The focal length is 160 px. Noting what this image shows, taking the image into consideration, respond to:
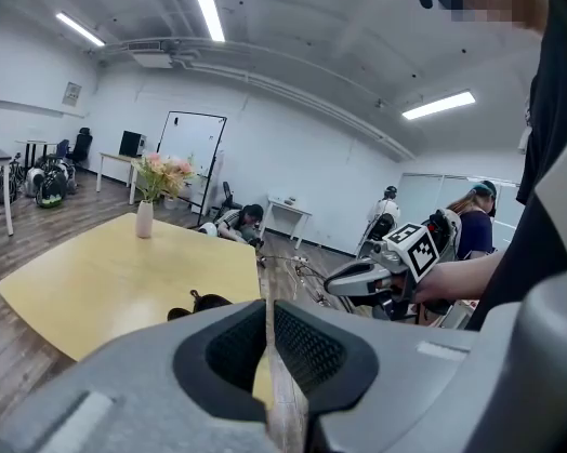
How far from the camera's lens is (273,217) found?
3587mm

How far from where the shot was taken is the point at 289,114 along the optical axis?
3.080 metres

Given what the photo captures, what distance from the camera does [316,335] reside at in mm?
69

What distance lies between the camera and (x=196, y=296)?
0.344 m

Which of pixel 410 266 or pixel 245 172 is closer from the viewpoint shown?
pixel 410 266

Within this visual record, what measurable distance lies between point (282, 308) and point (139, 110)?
191.99 inches

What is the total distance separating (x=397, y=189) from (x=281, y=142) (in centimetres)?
304.3

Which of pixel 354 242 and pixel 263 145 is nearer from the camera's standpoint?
pixel 263 145

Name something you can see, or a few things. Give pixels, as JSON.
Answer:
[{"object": "glasses", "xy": [210, 302]}]

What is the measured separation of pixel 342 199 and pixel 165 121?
14.437 ft

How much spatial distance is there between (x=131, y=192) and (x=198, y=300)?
3.137 metres

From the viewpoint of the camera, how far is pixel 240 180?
3248 mm

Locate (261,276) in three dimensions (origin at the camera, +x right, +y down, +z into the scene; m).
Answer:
(-0.259, 0.595, 1.886)

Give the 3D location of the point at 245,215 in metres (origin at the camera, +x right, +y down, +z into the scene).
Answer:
(-0.439, -0.124, 1.825)

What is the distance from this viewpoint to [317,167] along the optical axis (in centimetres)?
343.0

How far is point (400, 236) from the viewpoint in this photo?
260 millimetres

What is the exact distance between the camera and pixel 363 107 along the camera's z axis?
291.1 centimetres

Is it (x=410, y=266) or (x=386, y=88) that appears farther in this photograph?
(x=386, y=88)
